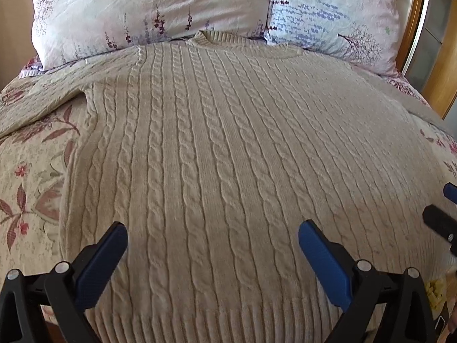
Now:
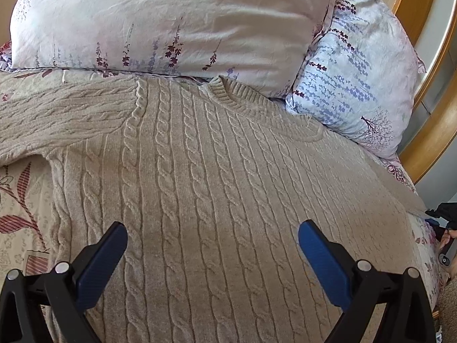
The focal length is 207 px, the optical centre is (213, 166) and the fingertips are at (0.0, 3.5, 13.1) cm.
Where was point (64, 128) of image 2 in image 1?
[94, 80]
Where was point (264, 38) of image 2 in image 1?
out of view
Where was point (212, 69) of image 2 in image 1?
[192, 28]
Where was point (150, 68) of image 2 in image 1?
[147, 39]
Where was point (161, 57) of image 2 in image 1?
[152, 29]
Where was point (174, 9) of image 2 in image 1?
out of view
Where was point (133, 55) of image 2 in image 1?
[132, 33]
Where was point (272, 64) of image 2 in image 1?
[238, 10]
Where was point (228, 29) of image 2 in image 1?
out of view
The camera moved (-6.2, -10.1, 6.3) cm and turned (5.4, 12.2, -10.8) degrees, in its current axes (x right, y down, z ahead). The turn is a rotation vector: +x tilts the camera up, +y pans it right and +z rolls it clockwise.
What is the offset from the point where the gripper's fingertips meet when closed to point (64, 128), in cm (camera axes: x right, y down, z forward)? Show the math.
Same point in image 1: (94, 80)
Lens distortion: too large to triangulate
Depth by eye ≈ 14.4 cm
Right of the camera ≈ -13.0 cm
Down from the camera ≈ -3.2 cm
Offset = (right, down, depth) - fingertips = (-13.0, -3.2, 14.4) - (0.0, 3.5, 13.1) = (-13.0, -6.7, 1.3) cm
Would closing now pinch that exact spot? no
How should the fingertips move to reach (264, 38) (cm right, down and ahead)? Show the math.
Same point in image 1: out of view, so can't triangulate
Depth by eye ≈ 25.5 cm
Right of the camera ≈ 7.5 cm
Down from the camera ≈ -18.6 cm
Offset = (right, down, depth) - fingertips = (7.5, -18.6, 25.5) - (0.0, 3.5, 13.1) = (7.5, -22.1, 12.4) cm
Would closing now pinch that exact spot? no
